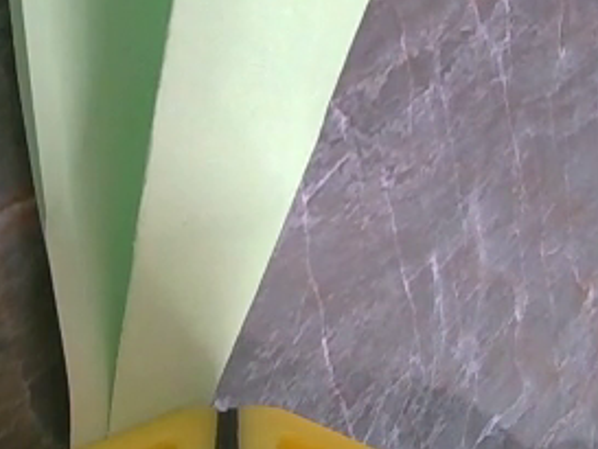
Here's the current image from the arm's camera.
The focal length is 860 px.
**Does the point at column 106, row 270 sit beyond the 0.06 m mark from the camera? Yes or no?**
yes

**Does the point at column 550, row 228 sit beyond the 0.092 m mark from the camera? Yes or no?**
yes

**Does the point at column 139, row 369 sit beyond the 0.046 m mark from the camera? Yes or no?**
yes

